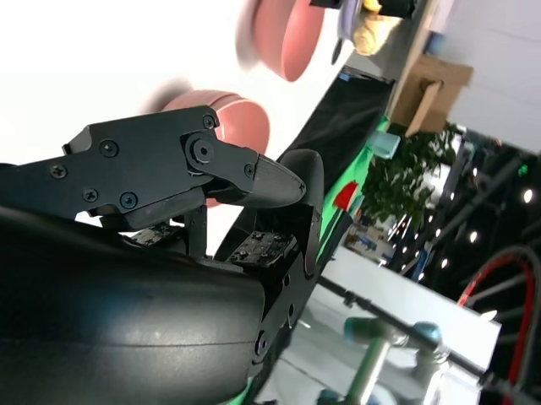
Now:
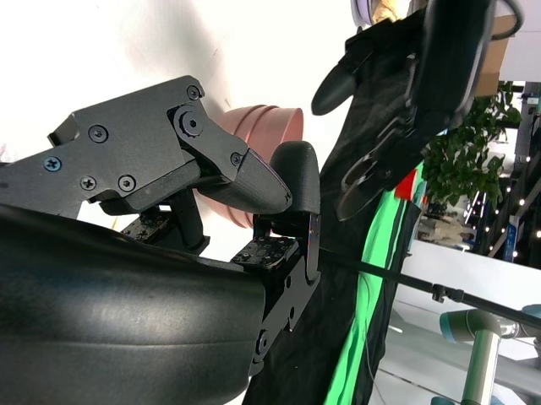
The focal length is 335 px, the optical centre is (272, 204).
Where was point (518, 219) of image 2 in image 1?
[431, 246]
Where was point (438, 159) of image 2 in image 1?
[379, 177]
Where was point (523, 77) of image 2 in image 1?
[468, 123]
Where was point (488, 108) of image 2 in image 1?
[431, 142]
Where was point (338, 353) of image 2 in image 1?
hidden
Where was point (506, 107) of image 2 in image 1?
[446, 146]
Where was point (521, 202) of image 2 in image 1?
[438, 231]
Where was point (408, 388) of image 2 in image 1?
[303, 379]
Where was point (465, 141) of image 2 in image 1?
[406, 167]
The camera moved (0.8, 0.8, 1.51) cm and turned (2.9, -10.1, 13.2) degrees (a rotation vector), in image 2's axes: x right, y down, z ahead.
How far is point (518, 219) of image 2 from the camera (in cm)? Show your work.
Match in image 1: (431, 246)
Lens distortion: small
Without the rotation = (431, 246) rotated by (-2.9, 10.1, -13.2) degrees = (520, 220)
Disparity in x = 520 - 518 = 2 px, too small to triangulate
Depth ~ 430.8 cm
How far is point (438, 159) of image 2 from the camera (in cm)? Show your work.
Match in image 1: (379, 177)
Lens distortion: small
Without the rotation = (379, 177) rotated by (-2.9, 10.1, -13.2) degrees = (439, 160)
Disparity in x = 439 - 438 = 1 px, too small to triangulate
Depth ~ 348.2 cm
